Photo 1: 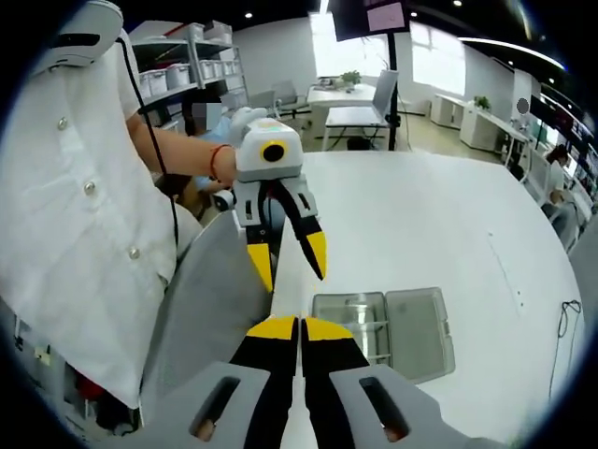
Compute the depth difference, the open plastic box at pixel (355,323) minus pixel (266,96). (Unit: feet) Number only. -6.5
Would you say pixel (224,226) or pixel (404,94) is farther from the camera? pixel (404,94)
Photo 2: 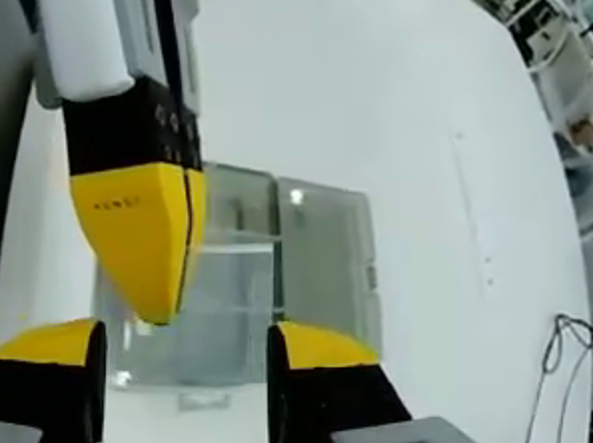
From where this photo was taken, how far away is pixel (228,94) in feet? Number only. 1.3
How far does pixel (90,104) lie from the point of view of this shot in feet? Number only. 0.3
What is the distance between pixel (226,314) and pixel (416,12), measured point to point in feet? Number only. 2.2
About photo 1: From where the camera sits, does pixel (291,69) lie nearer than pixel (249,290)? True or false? False.
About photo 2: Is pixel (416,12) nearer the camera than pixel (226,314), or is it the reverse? pixel (226,314)
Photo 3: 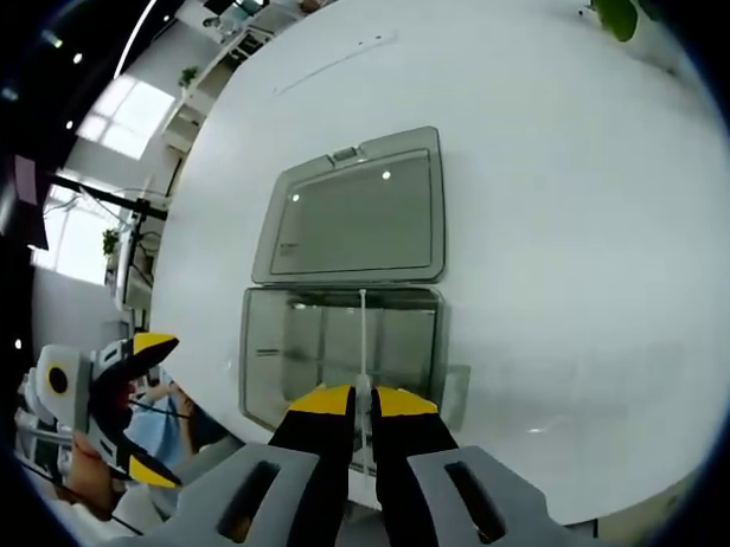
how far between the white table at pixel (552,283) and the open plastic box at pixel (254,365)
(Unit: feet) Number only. 0.8
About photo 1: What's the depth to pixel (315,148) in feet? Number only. 8.8
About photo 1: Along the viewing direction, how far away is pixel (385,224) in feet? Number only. 1.5
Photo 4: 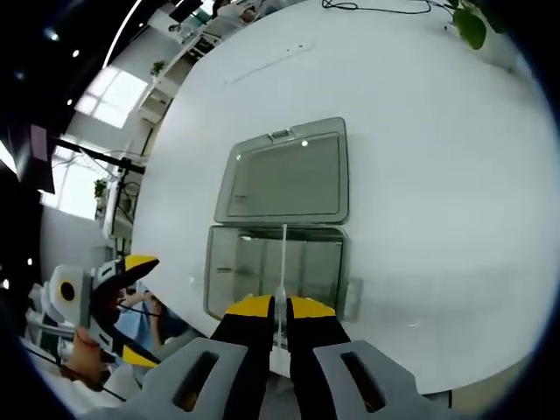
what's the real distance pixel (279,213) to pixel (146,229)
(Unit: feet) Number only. 1.7
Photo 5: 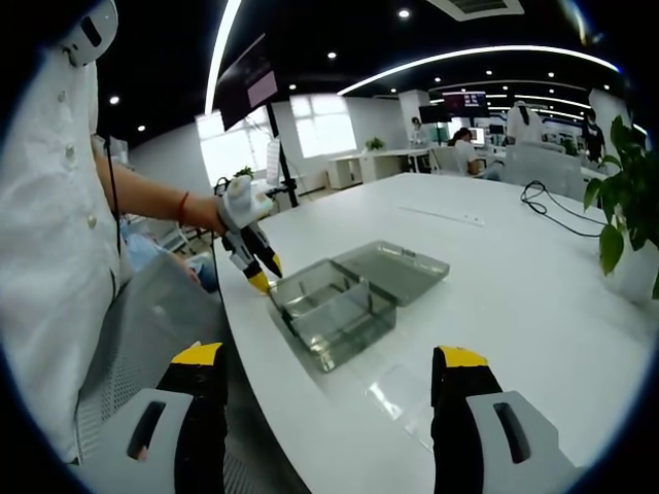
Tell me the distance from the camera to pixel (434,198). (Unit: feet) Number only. 2.3
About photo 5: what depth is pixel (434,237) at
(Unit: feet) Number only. 1.5
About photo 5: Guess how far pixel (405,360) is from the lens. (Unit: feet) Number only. 0.7
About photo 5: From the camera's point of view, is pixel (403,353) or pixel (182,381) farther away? pixel (403,353)
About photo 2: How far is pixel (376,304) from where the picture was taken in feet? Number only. 1.3
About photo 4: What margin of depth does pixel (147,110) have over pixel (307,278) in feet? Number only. 9.4
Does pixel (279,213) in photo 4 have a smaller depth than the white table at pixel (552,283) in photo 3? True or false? False.
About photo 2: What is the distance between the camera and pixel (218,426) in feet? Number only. 1.0
